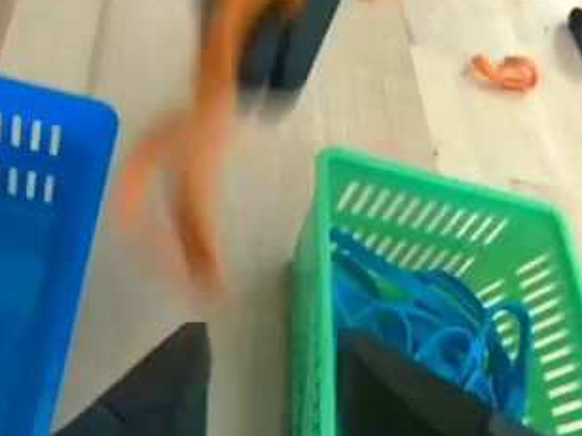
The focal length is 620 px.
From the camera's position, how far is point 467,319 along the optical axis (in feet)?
0.858

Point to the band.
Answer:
[215,107]

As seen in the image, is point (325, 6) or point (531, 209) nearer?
point (325, 6)

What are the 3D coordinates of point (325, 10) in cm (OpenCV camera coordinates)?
(0.6, -3.6, 11.1)

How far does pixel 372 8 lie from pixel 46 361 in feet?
1.098

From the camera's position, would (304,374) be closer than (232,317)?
Yes

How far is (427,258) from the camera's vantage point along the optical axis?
0.287m

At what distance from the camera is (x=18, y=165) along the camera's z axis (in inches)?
8.80

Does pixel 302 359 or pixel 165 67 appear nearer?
pixel 302 359

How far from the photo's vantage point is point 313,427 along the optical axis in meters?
0.198

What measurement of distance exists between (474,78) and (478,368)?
0.238m

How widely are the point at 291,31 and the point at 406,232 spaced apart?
0.577 ft

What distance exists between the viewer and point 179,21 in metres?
0.341

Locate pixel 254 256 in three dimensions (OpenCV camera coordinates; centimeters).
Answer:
(-1.6, 1.7, 27.2)

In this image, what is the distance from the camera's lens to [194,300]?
0.814ft

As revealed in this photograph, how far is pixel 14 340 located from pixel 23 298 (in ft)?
0.056

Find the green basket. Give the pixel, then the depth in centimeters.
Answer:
(442, 334), 23.5 centimeters

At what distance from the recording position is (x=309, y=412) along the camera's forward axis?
0.206 meters

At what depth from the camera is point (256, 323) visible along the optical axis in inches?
9.98
